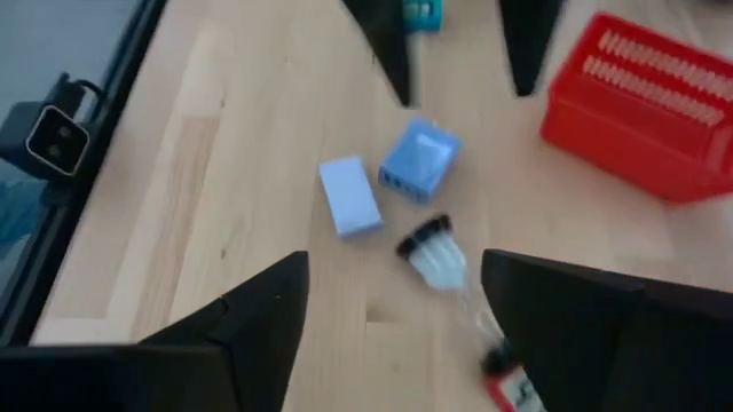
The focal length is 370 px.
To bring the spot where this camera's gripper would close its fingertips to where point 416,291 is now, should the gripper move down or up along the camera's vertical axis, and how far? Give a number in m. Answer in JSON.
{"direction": "down", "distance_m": 0.045}

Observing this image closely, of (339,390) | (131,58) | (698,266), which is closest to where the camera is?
(339,390)

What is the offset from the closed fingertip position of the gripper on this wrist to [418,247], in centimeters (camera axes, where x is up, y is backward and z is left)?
(-1.3, -15.9, -2.8)

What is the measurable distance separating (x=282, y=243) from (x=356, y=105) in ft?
0.474

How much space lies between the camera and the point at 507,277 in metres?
0.090

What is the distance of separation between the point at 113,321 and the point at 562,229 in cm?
34.4

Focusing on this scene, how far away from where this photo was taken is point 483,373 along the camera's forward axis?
24.9cm

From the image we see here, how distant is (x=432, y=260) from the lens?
266mm

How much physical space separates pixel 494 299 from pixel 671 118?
35.2cm

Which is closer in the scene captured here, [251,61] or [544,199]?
[544,199]

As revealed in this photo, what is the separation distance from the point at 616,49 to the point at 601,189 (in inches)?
4.98

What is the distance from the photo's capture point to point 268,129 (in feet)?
1.093

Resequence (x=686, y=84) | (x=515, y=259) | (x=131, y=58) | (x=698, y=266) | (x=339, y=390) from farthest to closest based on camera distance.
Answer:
(x=131, y=58), (x=686, y=84), (x=698, y=266), (x=339, y=390), (x=515, y=259)

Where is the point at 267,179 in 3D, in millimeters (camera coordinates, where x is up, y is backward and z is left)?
(21, -312, 82)

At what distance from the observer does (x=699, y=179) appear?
264 mm

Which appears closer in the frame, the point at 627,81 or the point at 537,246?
the point at 537,246

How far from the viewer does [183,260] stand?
11.15 inches

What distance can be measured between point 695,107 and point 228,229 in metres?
0.410

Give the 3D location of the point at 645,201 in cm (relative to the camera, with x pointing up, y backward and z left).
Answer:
(0.2, -30.3, -23.0)

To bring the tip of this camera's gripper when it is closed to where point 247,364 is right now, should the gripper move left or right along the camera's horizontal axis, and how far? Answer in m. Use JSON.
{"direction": "left", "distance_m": 0.031}

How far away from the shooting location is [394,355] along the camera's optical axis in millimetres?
255

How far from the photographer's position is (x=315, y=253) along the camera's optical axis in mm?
285

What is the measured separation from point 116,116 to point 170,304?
19.3cm

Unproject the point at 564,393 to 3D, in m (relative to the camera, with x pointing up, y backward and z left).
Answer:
(-0.037, -0.072, -0.039)

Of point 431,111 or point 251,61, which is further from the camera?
point 251,61

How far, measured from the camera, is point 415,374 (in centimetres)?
25.0

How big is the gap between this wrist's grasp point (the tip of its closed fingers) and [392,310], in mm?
169
